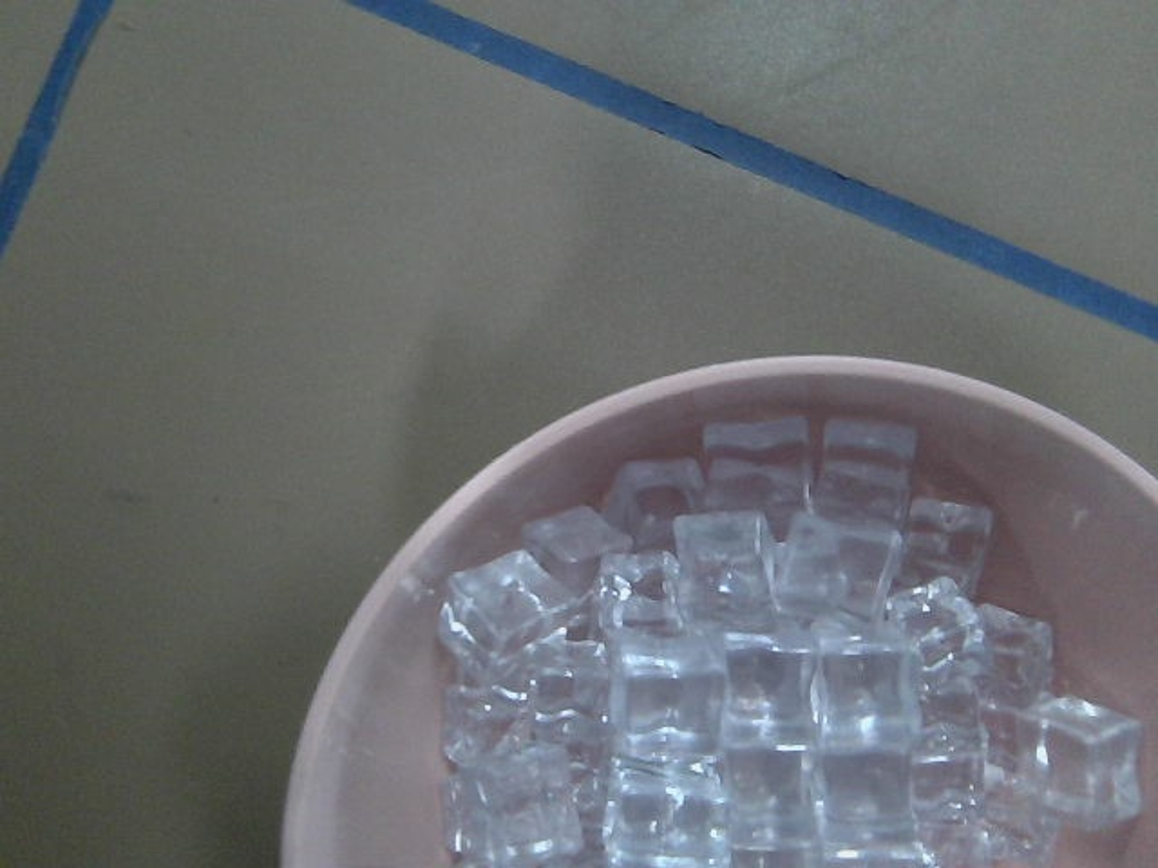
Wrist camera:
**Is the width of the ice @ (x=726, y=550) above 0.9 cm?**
Yep.

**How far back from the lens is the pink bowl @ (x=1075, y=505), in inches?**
6.9 in.

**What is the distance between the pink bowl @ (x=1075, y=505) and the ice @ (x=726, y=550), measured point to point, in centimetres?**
7.4 cm.

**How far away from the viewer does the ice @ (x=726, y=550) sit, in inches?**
7.6 in.

